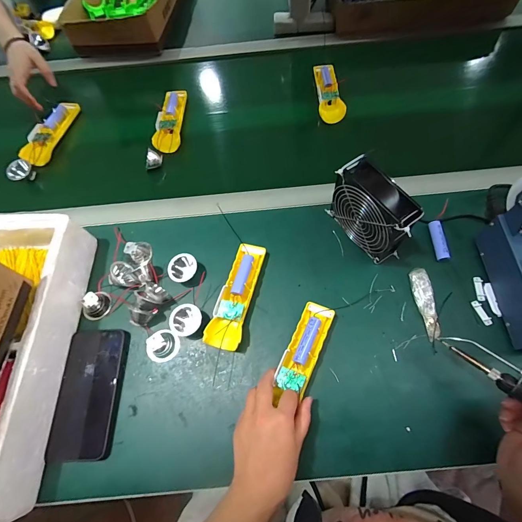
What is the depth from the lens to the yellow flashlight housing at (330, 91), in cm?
63.0
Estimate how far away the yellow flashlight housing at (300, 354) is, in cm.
40.9
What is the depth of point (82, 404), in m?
0.411
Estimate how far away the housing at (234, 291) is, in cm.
45.6
